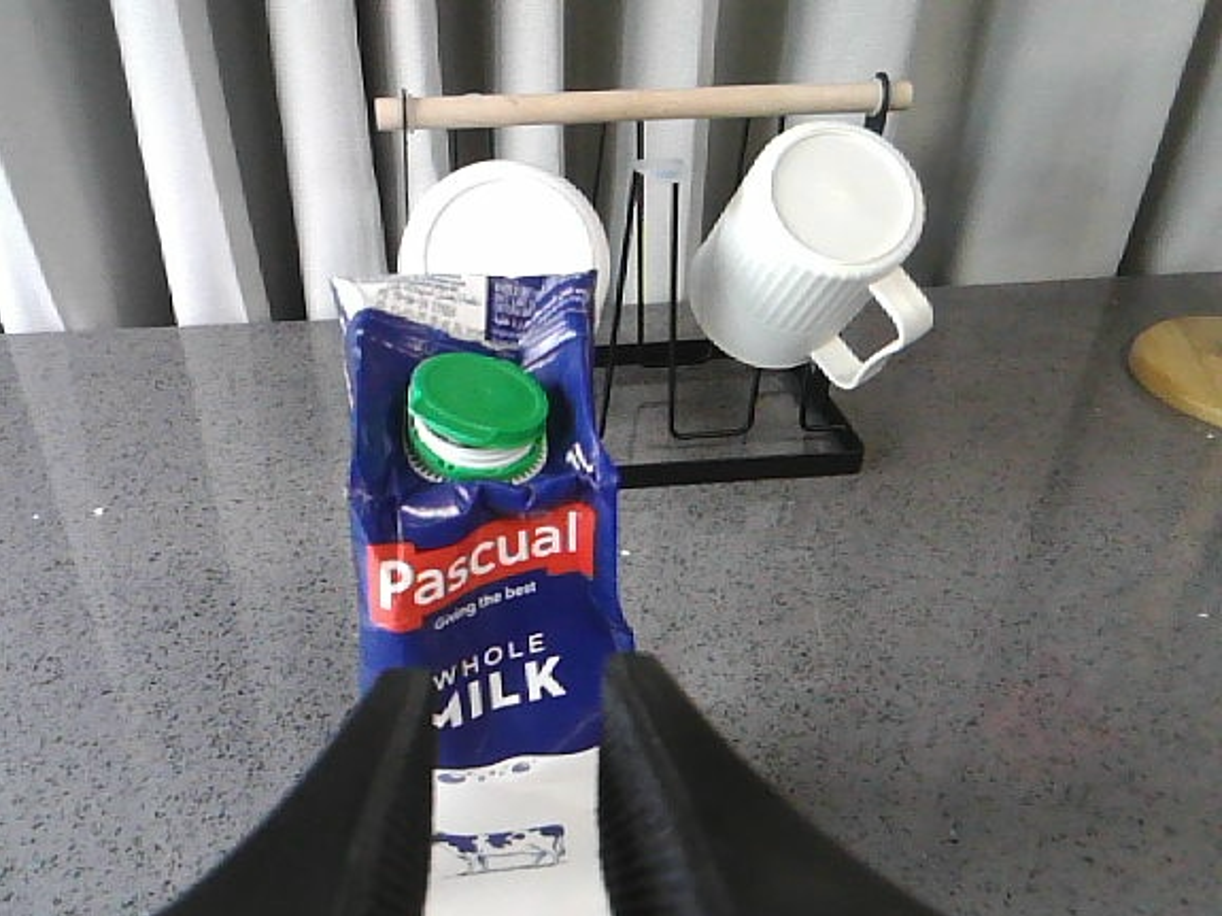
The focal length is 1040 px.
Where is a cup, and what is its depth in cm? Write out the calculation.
Location: (812, 234)
Edges: (764, 367), (900, 154)
Span in the image = √((900 - 764)² + (367 - 154)²) = 253 px
True span ≈ 11.3 cm
Distance from the camera = focal length · true span / span in the image = 1040 · 11.3 / 253 = 46.5 cm
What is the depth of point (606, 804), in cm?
10.9
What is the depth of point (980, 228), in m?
0.706
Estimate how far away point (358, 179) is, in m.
0.613
